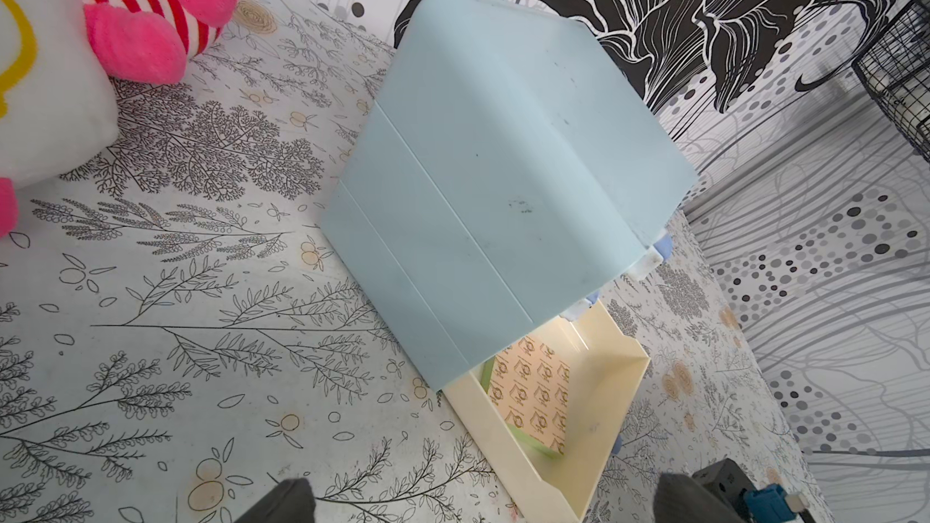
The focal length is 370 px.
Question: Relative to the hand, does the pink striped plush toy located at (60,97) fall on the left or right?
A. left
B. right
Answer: A.

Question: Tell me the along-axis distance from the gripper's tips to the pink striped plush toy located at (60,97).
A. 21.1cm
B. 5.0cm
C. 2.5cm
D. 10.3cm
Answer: D.

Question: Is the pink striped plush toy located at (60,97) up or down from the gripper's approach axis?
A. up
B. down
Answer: A.

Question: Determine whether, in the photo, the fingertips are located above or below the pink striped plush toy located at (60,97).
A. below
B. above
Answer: A.

